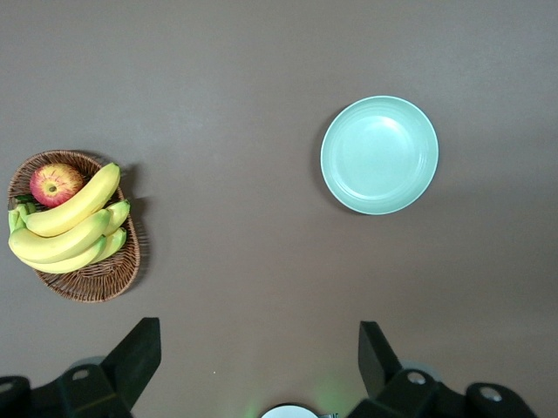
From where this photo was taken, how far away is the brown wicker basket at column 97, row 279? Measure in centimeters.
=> 63.1cm or so.
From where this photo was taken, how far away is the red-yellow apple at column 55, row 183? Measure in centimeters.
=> 53.8cm or so.
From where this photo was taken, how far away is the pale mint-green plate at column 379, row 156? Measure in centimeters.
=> 58.8cm or so.
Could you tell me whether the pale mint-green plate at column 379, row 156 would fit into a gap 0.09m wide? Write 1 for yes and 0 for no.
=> 0
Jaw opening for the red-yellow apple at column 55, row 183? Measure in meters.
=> Best guess: 0.077m.
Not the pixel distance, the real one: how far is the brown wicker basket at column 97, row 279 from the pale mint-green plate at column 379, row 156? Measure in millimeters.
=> They're about 565mm apart.
